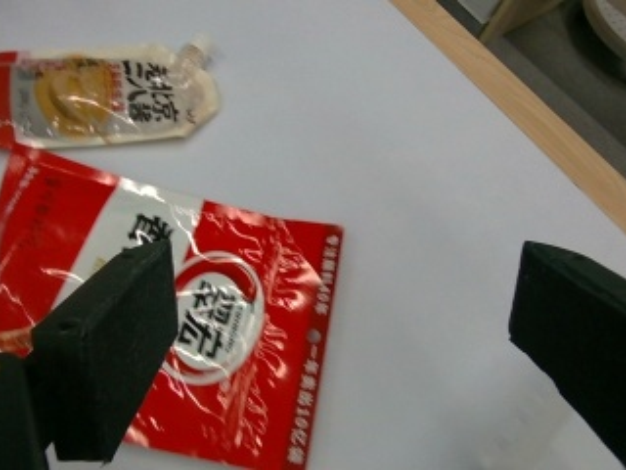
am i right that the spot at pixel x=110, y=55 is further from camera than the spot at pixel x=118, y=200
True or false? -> True.
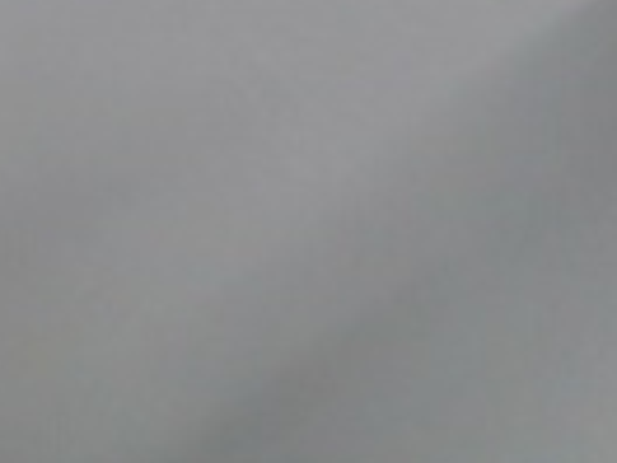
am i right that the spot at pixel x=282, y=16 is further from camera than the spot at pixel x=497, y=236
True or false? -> True.
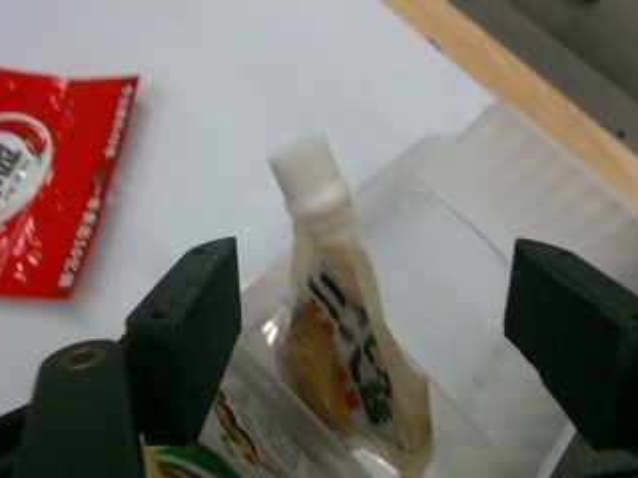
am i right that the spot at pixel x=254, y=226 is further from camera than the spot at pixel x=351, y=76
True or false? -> False.
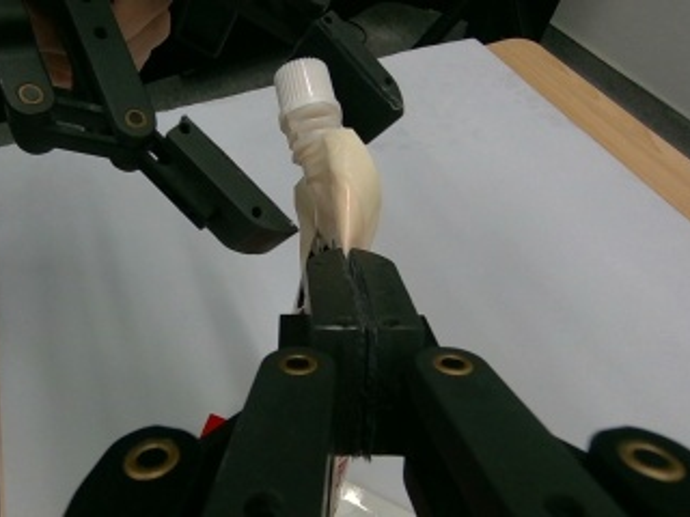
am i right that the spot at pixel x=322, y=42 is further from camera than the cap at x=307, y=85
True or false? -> True.
